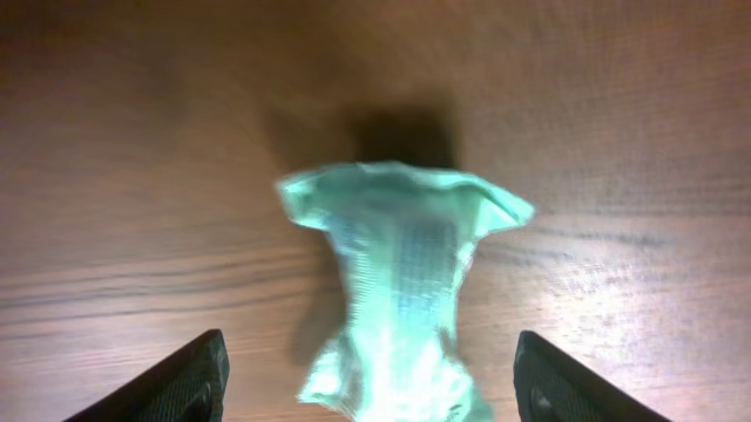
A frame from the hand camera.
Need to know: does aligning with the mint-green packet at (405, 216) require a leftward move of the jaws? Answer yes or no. No
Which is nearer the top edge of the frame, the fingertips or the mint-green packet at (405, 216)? The mint-green packet at (405, 216)
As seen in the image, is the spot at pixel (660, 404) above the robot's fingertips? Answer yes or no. No
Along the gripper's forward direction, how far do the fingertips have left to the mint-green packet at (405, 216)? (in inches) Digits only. 1.5
